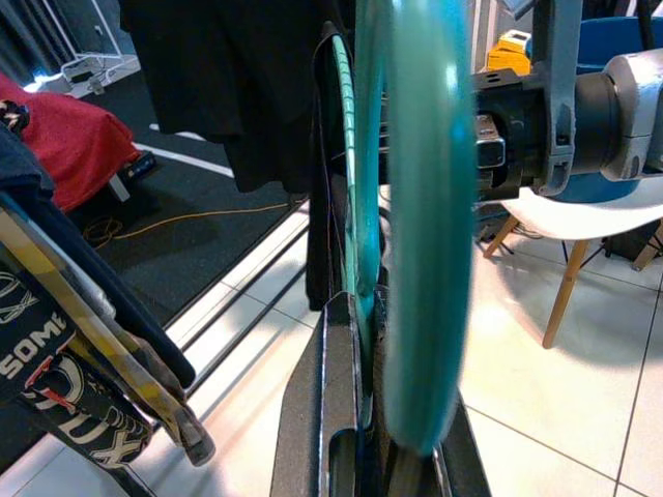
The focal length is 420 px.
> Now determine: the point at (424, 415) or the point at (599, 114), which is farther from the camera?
point at (599, 114)
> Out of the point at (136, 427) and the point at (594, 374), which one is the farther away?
point at (594, 374)
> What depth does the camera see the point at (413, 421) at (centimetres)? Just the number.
6.3
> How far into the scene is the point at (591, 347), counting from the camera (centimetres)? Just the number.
98.9
